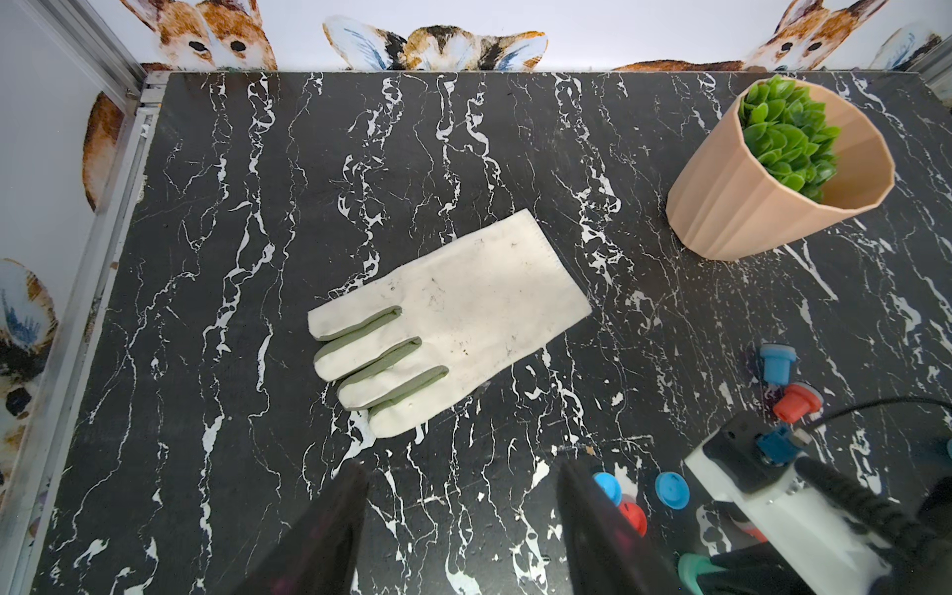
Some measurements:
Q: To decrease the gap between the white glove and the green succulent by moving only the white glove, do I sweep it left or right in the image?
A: Right.
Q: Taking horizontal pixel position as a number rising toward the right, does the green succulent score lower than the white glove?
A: No.
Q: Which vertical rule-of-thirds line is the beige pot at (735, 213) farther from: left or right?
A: Left.
